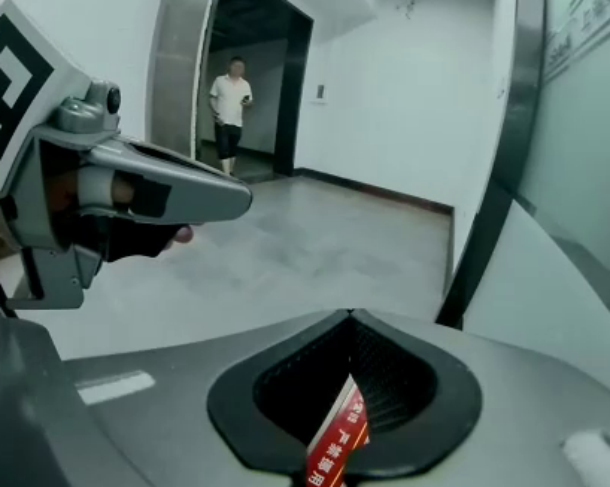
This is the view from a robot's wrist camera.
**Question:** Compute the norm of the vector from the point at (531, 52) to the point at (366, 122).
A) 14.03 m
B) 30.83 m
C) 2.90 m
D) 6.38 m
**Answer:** C

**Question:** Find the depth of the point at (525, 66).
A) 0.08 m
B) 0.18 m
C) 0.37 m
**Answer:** C

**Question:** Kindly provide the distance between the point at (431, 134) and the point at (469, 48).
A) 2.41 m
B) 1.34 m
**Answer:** B

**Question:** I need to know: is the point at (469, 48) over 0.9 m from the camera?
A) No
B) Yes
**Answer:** B

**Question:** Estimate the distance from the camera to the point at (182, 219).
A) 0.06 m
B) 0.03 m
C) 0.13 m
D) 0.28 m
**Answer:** C

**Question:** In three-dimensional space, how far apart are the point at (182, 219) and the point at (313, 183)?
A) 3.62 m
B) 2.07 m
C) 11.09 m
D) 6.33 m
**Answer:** A

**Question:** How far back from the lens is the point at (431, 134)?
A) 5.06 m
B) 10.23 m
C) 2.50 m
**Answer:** C

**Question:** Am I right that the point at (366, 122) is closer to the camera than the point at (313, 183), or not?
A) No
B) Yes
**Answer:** B

